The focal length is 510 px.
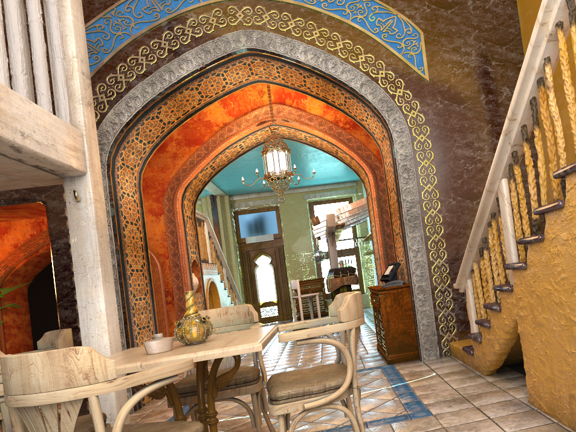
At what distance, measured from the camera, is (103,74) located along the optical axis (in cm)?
729

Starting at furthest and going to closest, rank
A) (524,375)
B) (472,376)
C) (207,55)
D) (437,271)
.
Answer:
(207,55), (437,271), (472,376), (524,375)

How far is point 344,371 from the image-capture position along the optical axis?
3322 mm

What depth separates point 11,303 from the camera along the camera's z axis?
10.6 metres

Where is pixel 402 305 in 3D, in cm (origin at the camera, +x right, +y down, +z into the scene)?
(154, 120, 675)

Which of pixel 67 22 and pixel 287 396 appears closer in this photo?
pixel 287 396

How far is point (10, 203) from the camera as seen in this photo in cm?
717

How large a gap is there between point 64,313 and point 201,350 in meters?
4.60

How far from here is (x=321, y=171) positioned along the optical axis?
15.8 m

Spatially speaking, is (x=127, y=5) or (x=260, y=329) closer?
(x=260, y=329)

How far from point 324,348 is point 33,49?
21.4 feet

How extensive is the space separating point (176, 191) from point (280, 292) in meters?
8.39

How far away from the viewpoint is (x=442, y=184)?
22.4 ft

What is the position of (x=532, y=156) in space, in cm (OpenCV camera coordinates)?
(339, -86, 678)

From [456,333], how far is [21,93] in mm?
5315

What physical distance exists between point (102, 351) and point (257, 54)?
4.30m

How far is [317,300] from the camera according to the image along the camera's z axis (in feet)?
39.1

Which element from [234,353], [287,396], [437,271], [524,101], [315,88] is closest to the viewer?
[234,353]

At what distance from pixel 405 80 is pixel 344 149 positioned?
3248mm

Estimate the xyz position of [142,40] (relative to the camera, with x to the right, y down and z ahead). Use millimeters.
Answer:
(-1810, -2211, 7309)

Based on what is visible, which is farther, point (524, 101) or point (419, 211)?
point (419, 211)

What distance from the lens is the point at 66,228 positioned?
7.09 m

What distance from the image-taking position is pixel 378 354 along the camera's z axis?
301 inches
